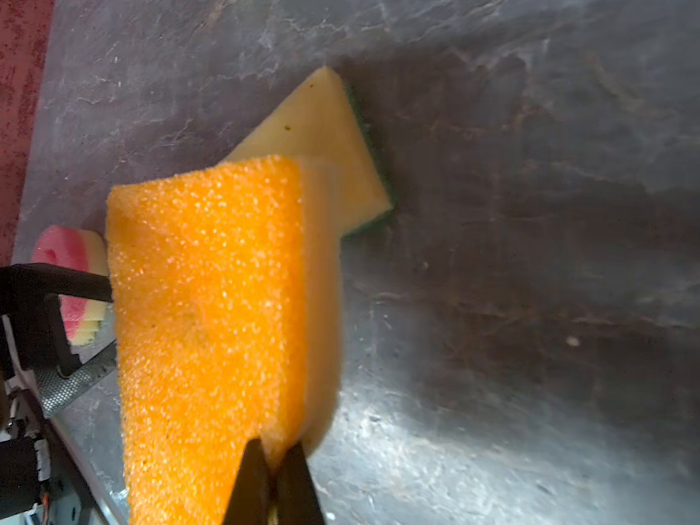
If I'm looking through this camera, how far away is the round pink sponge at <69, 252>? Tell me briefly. Somewhere near 0.312 m.
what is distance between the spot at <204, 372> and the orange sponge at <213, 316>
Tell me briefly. It comes to 0.015 m.
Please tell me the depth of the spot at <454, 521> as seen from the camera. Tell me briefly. Roughly 0.173 m.
